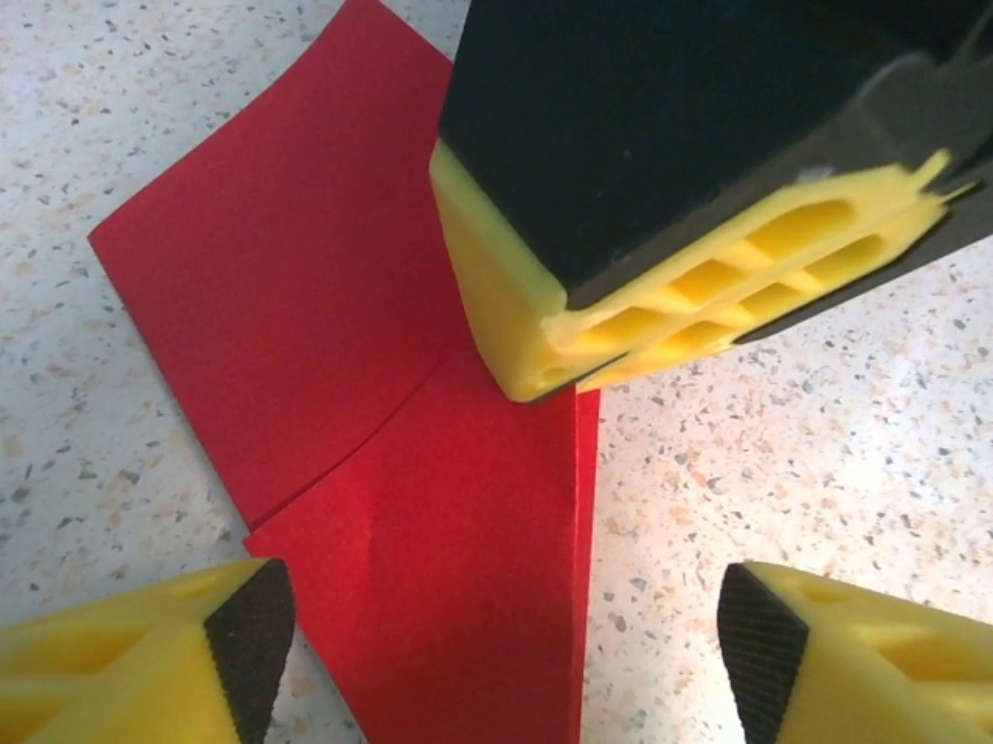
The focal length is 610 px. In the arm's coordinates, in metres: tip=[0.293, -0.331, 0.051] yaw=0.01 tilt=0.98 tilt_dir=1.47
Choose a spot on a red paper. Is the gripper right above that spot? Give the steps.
Red paper: at (281, 275)
Going straight down, the gripper lands at: (483, 612)
Gap right in the picture ≈ -0.052 m
Gap up in the picture ≈ 0.078 m
Picture right, in the arm's axes = (cos(yaw), sin(yaw)) = (cos(0.01), sin(0.01)) = (1.000, 0.010)
Picture up, in the arm's axes = (-sin(yaw), cos(yaw)) = (-0.010, 1.000)
Move = gap right * picture right + gap up * picture up = -0.052 * (1.000, 0.010) + 0.078 * (-0.010, 1.000) = (-0.053, 0.077) m
Goal = tip + move = (0.293, -0.331) + (-0.053, 0.077) = (0.240, -0.254) m
Distance to move = sqrt((-0.053)^2 + 0.077^2) = 0.093 m
Lined up (within 0.02 m)? 0.093 >= 0.02, so no
